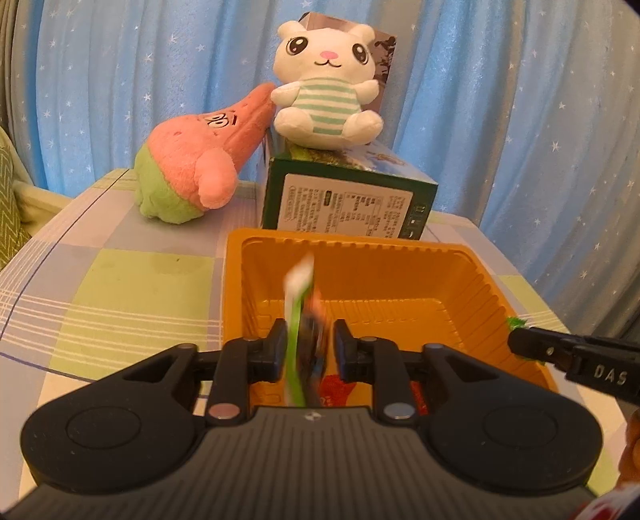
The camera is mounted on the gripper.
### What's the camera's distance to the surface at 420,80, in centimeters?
52.9 cm

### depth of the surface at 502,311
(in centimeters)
25.5 cm

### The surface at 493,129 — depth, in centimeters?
51.6 cm

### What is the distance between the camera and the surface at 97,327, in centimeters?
21.4 cm

